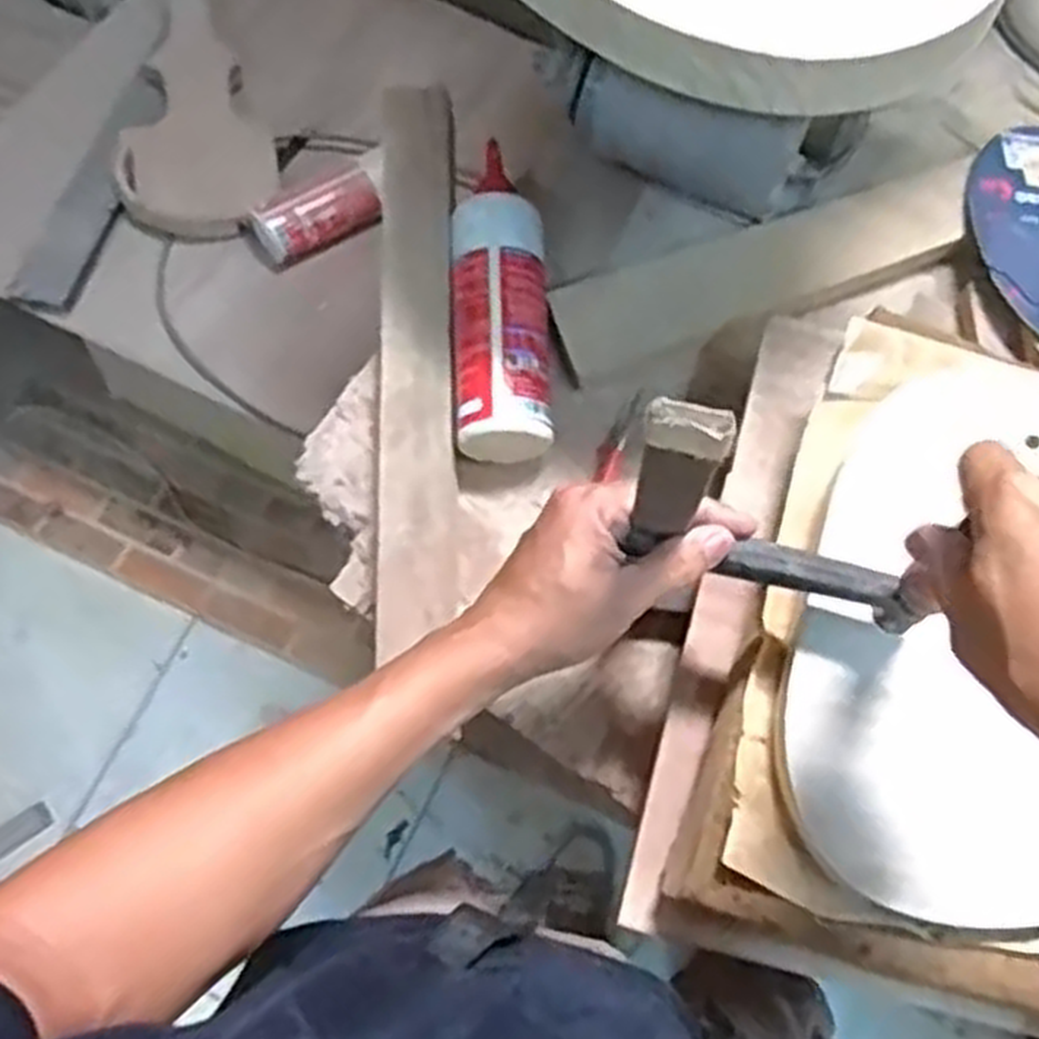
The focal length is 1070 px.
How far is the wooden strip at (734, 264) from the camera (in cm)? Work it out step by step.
Edges: (559, 342), (962, 207)
Actual size ~ 31.2 cm
Size in pixels = sqrt((962 - 559)**2 + (342 - 207)**2) = 425 px
Depth = focal length * actual size / size in pixels = 1070 * 31.2 / 425 = 78.6 cm
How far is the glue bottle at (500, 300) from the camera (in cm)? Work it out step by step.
Edges: (494, 139), (504, 464)
Actual size ~ 23.1 cm
Size in pixels = sqrt((504 - 494)**2 + (464 - 139)**2) = 325 px
Depth = focal length * actual size / size in pixels = 1070 * 23.1 / 325 = 76.1 cm
